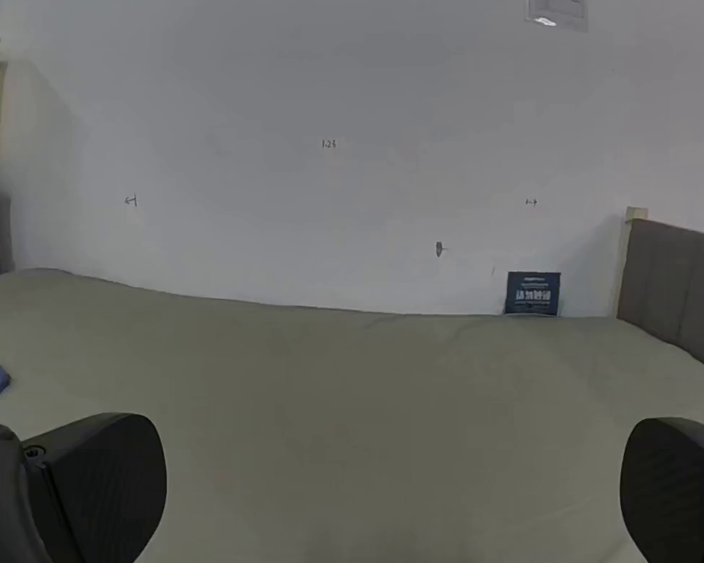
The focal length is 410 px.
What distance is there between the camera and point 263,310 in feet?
3.59

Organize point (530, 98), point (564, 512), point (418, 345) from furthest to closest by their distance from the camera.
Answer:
1. point (530, 98)
2. point (418, 345)
3. point (564, 512)

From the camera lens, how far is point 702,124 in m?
0.98

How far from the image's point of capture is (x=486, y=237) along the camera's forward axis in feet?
3.74

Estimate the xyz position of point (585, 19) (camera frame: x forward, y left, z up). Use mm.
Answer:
(940, -713, 793)

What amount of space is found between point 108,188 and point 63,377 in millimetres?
765

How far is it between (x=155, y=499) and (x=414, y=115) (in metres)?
1.13

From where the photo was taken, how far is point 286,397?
689 mm

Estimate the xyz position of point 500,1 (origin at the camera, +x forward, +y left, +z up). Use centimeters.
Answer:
(95.2, -42.4, 81.5)

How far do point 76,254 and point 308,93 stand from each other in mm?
975

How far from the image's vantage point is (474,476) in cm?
50.2

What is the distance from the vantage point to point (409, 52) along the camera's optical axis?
1017 millimetres

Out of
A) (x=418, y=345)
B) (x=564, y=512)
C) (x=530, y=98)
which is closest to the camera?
(x=564, y=512)

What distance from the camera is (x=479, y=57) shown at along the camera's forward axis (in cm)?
100.6

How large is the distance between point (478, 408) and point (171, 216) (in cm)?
101.3

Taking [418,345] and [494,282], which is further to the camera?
[494,282]

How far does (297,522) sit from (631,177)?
1280mm

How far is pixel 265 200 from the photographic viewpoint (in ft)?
3.78

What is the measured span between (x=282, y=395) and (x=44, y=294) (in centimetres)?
85.1

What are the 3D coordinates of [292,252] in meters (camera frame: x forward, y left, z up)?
(1.183, 0.175, 0.082)

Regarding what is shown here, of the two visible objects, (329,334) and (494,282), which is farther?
(494,282)

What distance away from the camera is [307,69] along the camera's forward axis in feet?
3.44

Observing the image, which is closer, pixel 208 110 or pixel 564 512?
pixel 564 512
